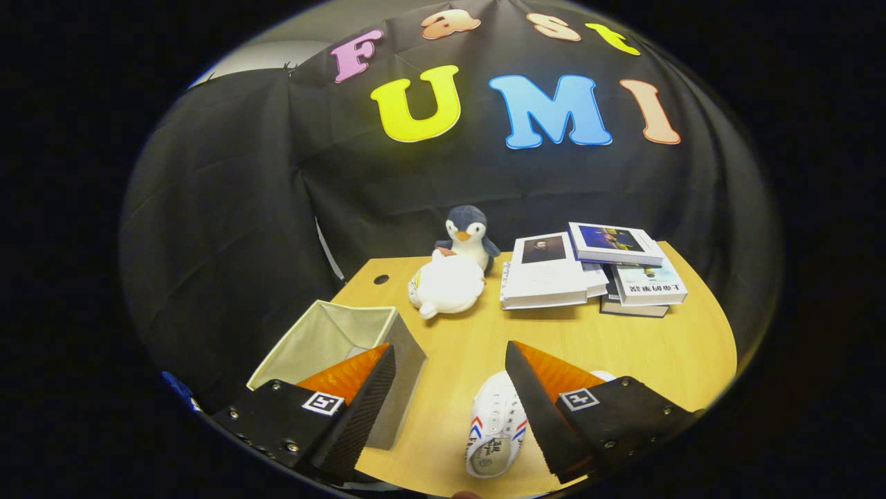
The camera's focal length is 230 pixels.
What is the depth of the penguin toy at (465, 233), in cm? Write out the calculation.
Real size ~ 15.3 cm
Edges: (446, 224), (497, 248)
Size in the image = sqrt((497 - 446)**2 + (248 - 224)**2) = 56 px
Distance = focal length * real size / size in the image = 230 * 15.3 / 56 = 62.8 cm
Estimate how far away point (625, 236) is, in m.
0.465
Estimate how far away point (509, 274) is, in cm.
50.6
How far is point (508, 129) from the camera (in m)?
0.598
